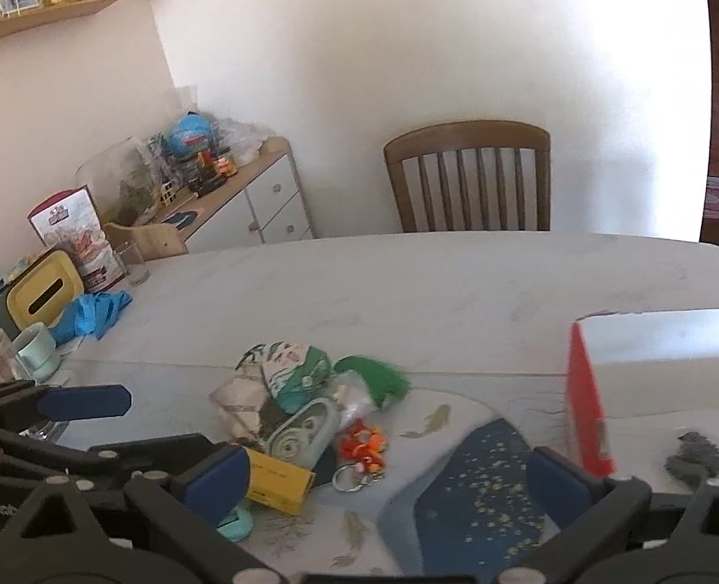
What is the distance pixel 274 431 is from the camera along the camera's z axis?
0.412 m

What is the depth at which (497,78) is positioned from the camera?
42.80 inches

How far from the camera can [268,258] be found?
2.457 ft

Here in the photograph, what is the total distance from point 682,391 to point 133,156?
1209 mm

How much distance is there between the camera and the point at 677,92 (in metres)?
0.925

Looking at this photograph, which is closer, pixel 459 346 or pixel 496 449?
pixel 496 449

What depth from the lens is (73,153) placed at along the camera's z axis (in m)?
0.964

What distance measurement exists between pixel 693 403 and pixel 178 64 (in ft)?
5.159

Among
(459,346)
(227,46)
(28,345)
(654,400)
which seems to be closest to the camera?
(654,400)

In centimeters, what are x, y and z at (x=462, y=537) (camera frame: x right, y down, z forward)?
(7.3, 17.6, 28.3)

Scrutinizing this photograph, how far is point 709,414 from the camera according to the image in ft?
0.968

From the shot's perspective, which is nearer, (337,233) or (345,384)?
(345,384)

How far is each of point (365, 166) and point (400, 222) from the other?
0.211 m

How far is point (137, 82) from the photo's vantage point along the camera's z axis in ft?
3.806

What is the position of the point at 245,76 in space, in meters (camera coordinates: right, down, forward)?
(-0.360, -0.678, 1.258)

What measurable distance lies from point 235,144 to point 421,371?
3.437 ft

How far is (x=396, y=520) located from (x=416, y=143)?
1032 mm

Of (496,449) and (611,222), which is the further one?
(611,222)

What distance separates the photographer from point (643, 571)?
1.79 inches

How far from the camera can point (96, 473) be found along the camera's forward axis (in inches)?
4.82

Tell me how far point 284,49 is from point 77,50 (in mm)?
607

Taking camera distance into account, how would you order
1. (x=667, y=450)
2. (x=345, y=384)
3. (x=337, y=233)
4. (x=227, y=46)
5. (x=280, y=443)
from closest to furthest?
(x=667, y=450)
(x=280, y=443)
(x=345, y=384)
(x=227, y=46)
(x=337, y=233)

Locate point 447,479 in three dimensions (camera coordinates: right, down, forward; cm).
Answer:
(6.9, 14.8, 33.0)
